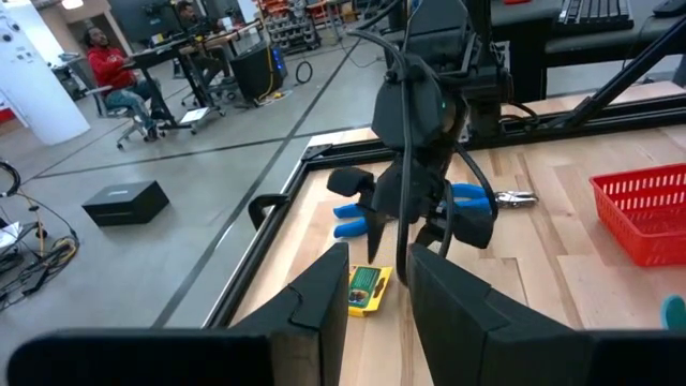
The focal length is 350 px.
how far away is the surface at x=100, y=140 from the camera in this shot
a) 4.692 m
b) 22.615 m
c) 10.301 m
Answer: a
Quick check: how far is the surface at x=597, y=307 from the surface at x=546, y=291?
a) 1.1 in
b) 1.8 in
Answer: b
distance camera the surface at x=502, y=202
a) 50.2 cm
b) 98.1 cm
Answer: a
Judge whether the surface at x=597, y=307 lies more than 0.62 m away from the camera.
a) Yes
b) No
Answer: b
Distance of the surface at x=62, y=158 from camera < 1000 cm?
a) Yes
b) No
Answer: a
